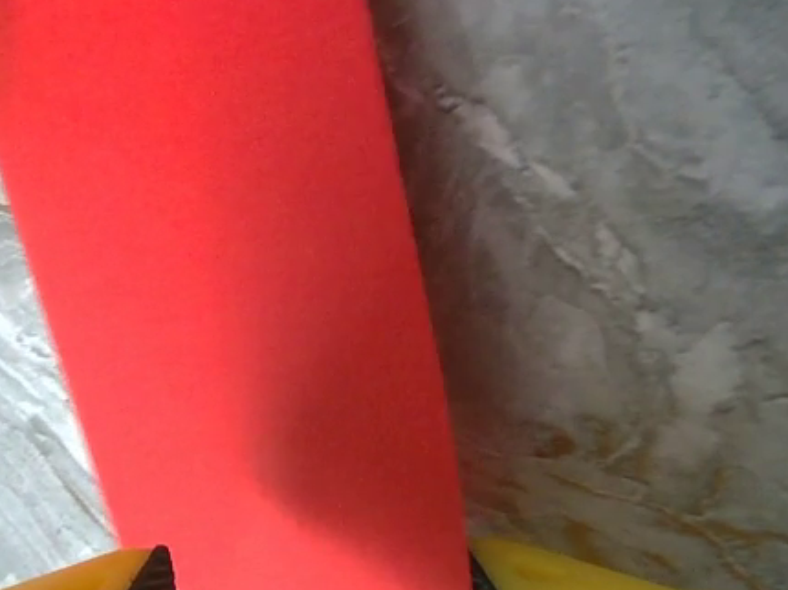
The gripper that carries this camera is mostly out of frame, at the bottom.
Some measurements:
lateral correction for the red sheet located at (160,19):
Left.
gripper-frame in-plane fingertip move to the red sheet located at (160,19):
Left 1.9 centimeters, then up 6.6 centimeters.
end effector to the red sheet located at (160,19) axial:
3.1 centimeters.
